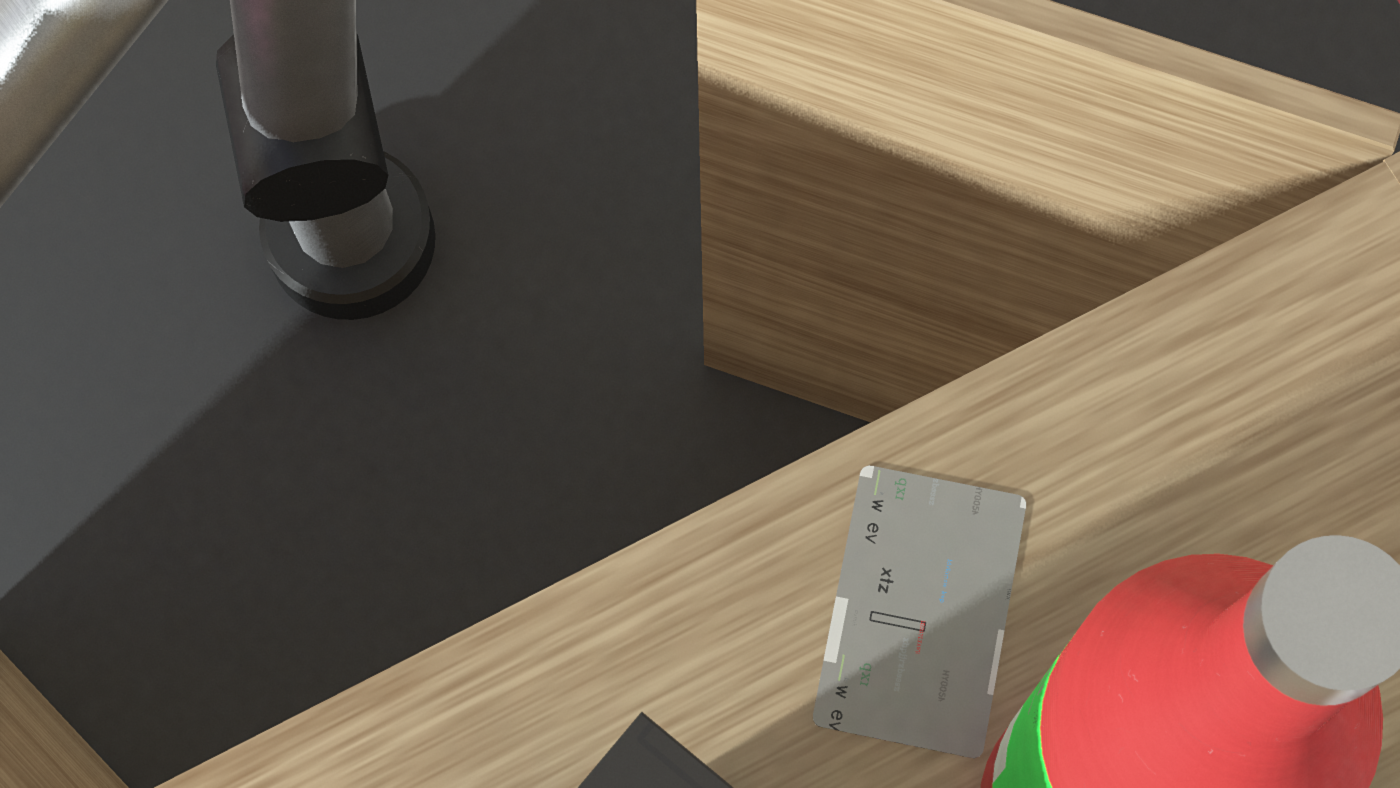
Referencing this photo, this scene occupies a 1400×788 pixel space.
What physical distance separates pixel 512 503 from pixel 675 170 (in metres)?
0.211

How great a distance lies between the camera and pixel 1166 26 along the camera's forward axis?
4.543 feet

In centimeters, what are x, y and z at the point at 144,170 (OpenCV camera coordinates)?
(-31.2, -12.6, 136.4)

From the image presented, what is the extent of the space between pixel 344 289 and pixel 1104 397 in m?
0.613

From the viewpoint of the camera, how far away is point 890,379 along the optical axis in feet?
4.046

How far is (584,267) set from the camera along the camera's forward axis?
1345 millimetres

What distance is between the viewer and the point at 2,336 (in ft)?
4.385

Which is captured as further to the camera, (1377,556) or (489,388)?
(489,388)

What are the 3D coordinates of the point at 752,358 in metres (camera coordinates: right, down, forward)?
(0.028, -0.019, 1.283)

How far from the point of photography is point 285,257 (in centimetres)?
131.1

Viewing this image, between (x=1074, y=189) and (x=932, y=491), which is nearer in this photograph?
(x=932, y=491)

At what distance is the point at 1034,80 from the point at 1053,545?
0.592 ft

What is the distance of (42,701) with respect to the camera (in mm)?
1246

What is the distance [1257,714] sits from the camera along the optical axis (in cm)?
49.7

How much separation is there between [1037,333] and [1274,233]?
29.6cm

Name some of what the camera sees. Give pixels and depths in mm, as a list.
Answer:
- card [920,612]: 767 mm

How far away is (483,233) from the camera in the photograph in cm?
135.2

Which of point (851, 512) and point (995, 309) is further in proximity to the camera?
point (995, 309)
